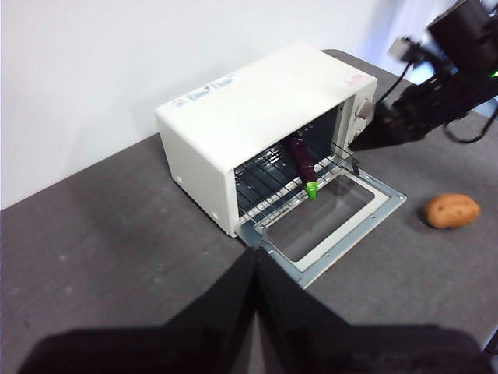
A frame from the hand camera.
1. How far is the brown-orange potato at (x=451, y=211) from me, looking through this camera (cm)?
The camera is 63.7cm from the brown-orange potato at (x=451, y=211).
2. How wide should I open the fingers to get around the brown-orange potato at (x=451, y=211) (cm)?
The brown-orange potato at (x=451, y=211): about 6.3cm.
